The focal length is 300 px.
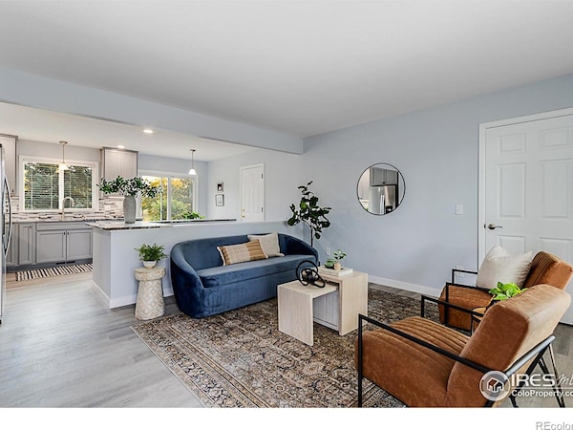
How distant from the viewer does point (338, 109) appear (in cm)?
396

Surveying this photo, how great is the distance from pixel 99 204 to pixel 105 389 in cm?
574

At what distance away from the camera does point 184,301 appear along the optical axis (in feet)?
10.6

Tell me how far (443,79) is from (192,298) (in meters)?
3.43

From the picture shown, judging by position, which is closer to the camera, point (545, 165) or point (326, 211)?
point (545, 165)

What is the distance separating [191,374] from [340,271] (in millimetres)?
1555

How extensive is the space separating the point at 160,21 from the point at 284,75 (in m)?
1.21

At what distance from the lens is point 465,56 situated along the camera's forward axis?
2.55 m

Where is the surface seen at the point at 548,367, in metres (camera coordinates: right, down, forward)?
(1.93, 1.12, 2.16)

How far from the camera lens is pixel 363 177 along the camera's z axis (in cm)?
466

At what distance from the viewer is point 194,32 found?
2.20m

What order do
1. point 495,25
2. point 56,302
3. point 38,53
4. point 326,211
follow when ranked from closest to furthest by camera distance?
point 495,25 < point 38,53 < point 56,302 < point 326,211

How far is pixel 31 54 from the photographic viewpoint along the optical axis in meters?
2.56

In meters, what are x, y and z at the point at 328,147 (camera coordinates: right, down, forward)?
(0.74, -1.17, 5.18)

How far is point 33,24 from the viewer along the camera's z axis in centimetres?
214

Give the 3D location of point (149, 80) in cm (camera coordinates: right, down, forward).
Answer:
(-139, -136, 305)

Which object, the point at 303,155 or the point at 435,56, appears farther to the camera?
the point at 303,155

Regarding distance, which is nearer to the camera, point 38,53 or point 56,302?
point 38,53

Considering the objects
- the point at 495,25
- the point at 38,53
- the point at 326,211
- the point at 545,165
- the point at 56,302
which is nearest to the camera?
the point at 495,25

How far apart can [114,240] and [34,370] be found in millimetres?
1553

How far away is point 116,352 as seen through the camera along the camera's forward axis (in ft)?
8.00

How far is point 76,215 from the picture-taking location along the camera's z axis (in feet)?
20.9

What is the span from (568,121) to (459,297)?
6.97 feet
